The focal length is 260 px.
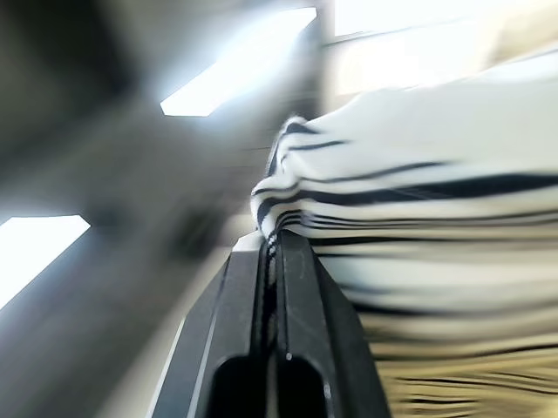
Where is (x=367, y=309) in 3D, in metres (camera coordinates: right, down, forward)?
(0.031, 0.031, 0.094)

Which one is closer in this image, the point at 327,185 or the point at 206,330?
the point at 206,330

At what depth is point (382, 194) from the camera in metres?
0.09

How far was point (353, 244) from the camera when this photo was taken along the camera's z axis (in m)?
0.09

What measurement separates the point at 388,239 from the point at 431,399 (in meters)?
0.07

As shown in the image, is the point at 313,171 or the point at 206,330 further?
the point at 313,171

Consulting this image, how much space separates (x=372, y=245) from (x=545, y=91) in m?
0.07

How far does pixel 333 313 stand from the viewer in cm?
6.3

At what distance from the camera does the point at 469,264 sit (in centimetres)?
8.2

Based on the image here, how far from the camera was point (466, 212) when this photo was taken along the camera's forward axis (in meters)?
0.08

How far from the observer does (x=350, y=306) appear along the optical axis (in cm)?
6.5

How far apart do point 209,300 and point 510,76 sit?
0.12 m

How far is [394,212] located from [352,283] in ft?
0.10

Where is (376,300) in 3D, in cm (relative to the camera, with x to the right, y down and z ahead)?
(3.3, 2.7, 9.2)

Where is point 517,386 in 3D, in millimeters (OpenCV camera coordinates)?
(91, 63, 100)

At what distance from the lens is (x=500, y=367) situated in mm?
97

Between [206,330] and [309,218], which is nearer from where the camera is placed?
[206,330]

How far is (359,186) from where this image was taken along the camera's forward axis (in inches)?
3.45

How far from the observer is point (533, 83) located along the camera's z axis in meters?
0.08
